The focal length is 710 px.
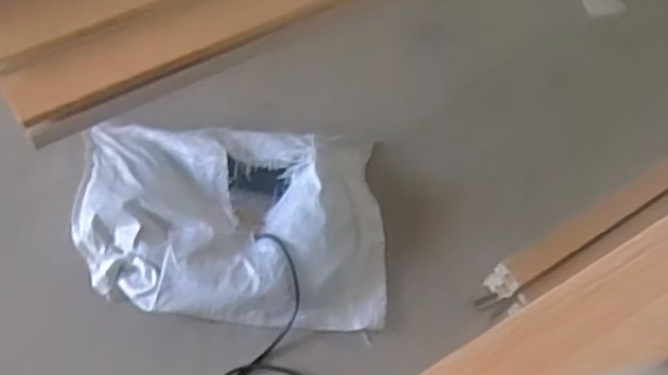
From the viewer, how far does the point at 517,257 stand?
131.9 cm

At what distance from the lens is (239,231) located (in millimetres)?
1386

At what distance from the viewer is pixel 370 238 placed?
1434 mm

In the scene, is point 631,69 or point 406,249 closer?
point 406,249

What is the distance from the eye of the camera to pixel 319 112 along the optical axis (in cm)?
165.3

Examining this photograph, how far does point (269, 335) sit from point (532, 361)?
3.432 feet

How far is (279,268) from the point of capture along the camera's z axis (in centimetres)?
135.2

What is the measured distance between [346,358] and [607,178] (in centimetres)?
74.7

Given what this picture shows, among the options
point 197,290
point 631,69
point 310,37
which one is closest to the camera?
point 197,290

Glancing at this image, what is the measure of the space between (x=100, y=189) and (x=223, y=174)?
23.9 centimetres

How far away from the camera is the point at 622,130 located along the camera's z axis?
1.780 metres

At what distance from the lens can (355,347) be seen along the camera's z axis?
4.476 ft

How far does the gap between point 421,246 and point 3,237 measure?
0.823 meters

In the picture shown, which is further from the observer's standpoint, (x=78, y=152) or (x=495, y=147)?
(x=495, y=147)

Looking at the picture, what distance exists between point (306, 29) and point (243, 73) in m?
0.175

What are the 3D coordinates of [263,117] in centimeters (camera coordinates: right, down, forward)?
(-16.2, -16.2, 163.5)

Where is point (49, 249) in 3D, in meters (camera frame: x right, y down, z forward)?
(-0.547, 0.119, 1.370)

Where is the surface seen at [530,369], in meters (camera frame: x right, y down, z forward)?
(0.090, 0.083, 0.326)

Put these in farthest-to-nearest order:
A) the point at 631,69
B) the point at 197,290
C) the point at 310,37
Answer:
the point at 631,69 > the point at 310,37 > the point at 197,290

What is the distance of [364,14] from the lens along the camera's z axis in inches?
63.55

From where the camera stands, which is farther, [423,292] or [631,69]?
[631,69]

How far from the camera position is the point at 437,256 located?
1.451 meters

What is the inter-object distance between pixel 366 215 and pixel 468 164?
0.347 m
